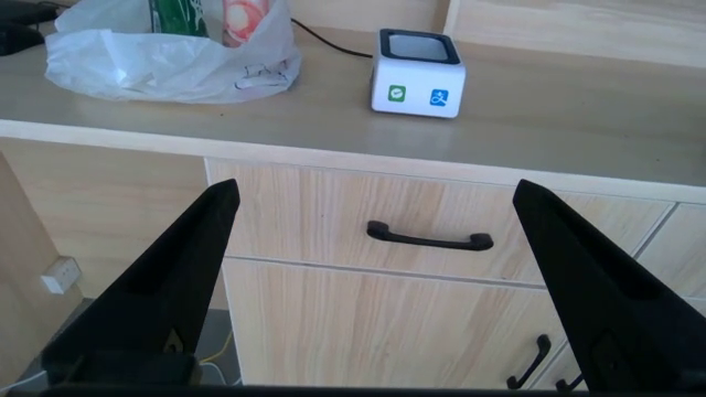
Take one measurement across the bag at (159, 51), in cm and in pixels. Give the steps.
Actual size ~ 25.7 cm
Edges: (47, 51), (298, 51)
Size in pixels = 298 - 47 = 251 px
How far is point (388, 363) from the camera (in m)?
0.53
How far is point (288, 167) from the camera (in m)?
0.33
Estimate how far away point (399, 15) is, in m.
0.69
